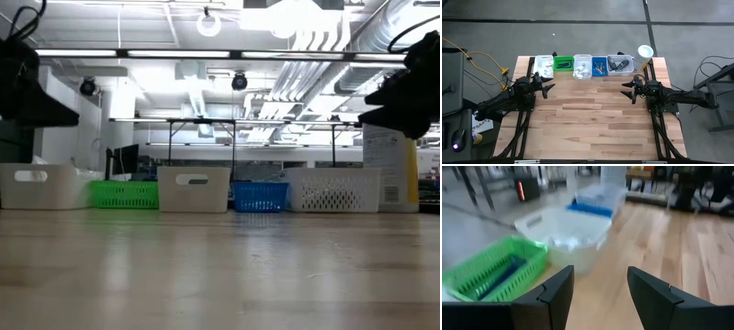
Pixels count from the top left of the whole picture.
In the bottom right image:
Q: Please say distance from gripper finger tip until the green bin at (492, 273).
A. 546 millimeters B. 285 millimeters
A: B.
